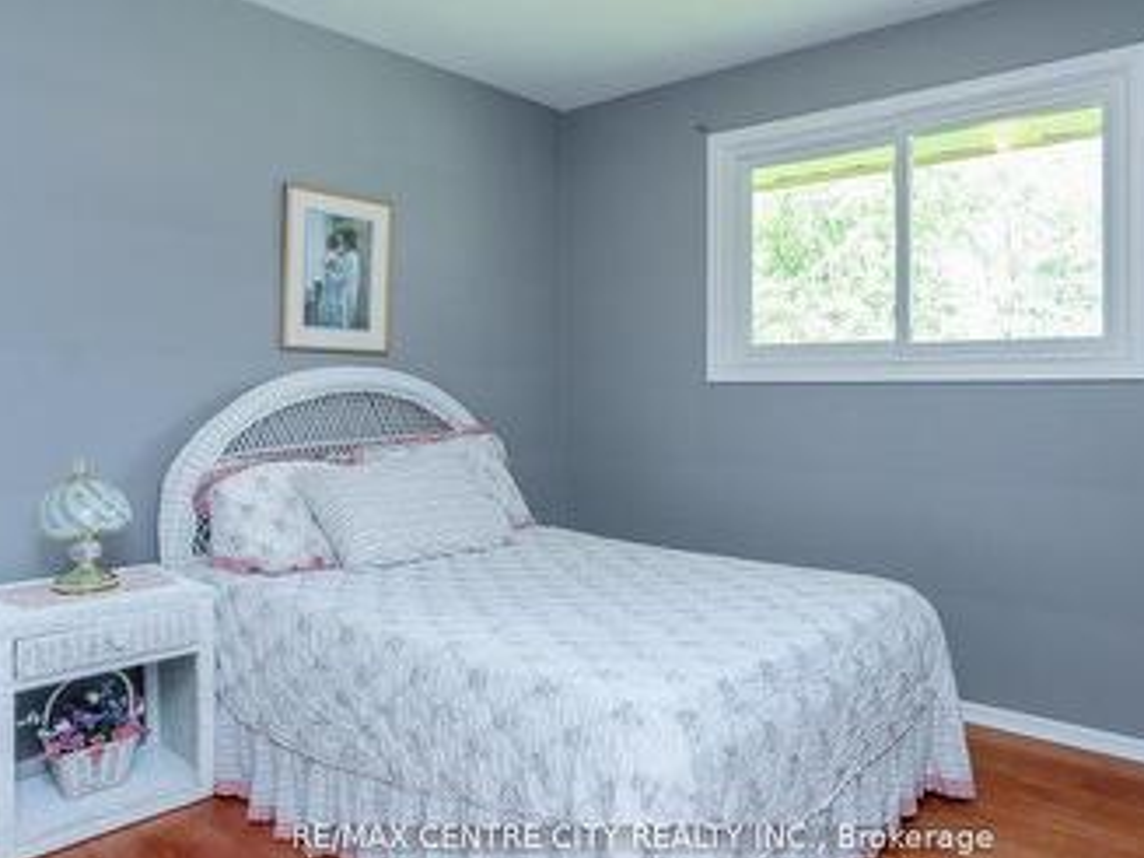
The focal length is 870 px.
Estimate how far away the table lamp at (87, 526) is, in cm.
241.4
